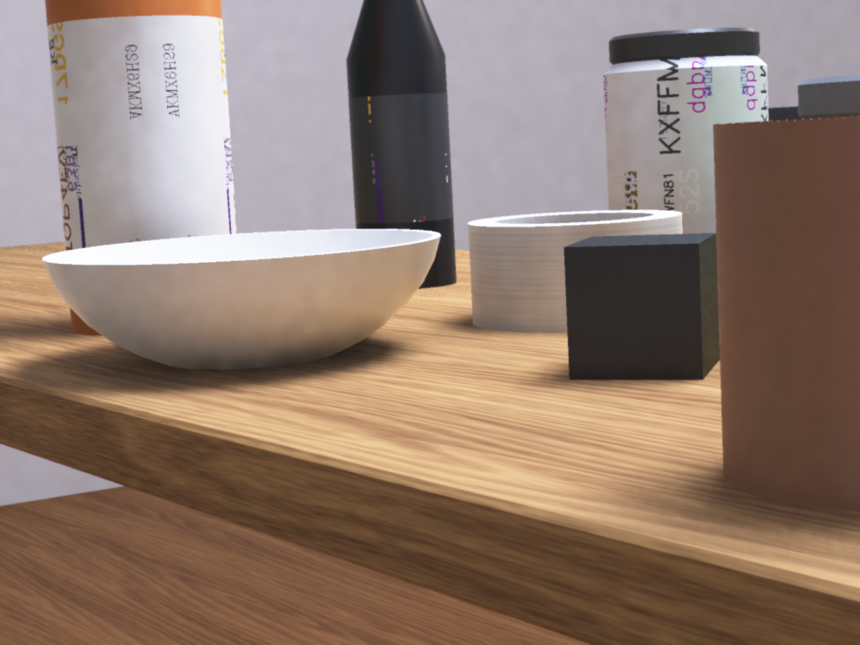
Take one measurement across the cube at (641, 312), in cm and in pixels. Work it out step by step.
Actual span ≈ 5.3 cm
Opposite edges: (639, 235), (644, 379)
Span in pixels = √((644 - 639)² + (379 - 235)²) = 144 px
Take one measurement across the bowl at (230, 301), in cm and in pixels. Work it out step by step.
Actual span ≈ 14.0 cm
Opposite edges: (73, 311), (416, 291)
Span in pixels = √((416 - 73)² + (311 - 291)²) = 344 px
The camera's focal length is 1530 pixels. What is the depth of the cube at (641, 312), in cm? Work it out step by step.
Distance = focal length × actual span / span in pixels = 1530 × 5.3 / 144 = 56.3 cm
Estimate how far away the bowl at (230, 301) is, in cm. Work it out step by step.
Distance = focal length × actual span / span in pixels = 1530 × 14.0 / 344 = 62.3 cm
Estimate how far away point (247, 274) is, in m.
0.58
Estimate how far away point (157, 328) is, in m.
0.60
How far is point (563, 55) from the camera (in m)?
4.38
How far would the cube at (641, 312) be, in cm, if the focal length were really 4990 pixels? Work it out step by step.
Distance = focal length × actual span / span in pixels = 4990 × 5.3 / 144 = 183.7 cm
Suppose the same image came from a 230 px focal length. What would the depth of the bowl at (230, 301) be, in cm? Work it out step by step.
Distance = focal length × actual span / span in pixels = 230 × 14.0 / 344 = 9.4 cm
